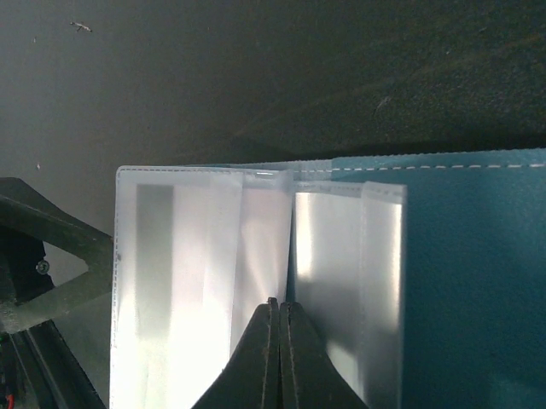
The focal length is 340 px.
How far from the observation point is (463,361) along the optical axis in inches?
2.74

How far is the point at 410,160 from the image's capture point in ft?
0.25

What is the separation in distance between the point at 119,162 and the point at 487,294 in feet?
0.57

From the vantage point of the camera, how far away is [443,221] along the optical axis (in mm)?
70

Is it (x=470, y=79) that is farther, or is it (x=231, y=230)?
(x=231, y=230)

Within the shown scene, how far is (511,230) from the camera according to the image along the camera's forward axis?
63mm

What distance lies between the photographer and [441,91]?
74mm

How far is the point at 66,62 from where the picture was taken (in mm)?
239

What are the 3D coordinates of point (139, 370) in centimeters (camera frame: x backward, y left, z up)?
(-11.3, 4.4, -5.6)

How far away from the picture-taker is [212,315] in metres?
0.10

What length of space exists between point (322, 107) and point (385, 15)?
0.03 metres

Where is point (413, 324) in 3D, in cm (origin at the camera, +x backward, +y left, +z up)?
(-7.5, -3.3, -2.7)

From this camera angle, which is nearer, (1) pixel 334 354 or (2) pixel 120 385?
(1) pixel 334 354

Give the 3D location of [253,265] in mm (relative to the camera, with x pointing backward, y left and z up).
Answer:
(-95, 4, -17)

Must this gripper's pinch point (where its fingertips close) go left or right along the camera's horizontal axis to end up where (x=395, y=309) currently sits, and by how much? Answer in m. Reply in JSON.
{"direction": "right", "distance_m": 0.026}

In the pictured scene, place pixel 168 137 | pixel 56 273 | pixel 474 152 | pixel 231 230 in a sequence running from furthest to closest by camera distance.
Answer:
1. pixel 56 273
2. pixel 168 137
3. pixel 231 230
4. pixel 474 152

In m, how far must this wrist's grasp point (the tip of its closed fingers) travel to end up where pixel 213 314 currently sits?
0.02

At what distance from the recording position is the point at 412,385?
0.08 meters

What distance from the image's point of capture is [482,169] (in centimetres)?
6.6

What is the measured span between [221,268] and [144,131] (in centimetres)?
9.5

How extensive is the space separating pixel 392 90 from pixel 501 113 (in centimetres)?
2.4

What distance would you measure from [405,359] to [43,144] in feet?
1.01

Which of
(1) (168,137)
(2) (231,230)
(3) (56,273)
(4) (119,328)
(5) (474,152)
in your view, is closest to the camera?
(5) (474,152)

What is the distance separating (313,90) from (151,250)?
2.83 inches

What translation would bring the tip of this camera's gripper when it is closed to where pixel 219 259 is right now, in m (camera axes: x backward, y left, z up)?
(-0.004, 0.018, 0.017)

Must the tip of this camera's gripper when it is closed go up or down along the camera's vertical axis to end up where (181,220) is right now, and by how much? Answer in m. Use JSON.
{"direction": "up", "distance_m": 0.029}

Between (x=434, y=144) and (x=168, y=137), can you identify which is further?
(x=168, y=137)
